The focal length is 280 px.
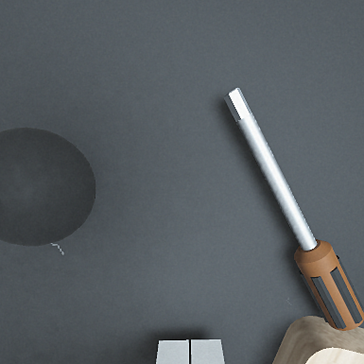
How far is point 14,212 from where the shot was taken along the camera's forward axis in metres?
0.079

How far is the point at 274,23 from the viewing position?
0.109 metres

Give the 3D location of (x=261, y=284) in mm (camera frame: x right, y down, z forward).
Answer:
(37, 47, 124)

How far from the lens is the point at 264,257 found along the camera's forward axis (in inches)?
4.80

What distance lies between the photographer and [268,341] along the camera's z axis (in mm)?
128

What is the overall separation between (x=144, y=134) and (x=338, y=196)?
0.085 m

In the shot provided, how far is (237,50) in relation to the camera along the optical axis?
110 millimetres

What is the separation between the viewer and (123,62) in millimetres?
111

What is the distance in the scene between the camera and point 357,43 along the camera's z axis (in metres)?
0.109

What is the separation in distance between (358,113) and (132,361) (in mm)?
150

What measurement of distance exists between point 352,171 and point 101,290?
12.1 centimetres

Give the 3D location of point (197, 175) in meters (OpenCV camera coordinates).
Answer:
(0.007, -0.002, 0.117)

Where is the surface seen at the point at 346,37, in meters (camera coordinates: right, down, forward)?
(0.061, -0.053, 0.109)

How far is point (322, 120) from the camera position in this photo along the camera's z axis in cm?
11.3

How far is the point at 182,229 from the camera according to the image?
4.74 inches
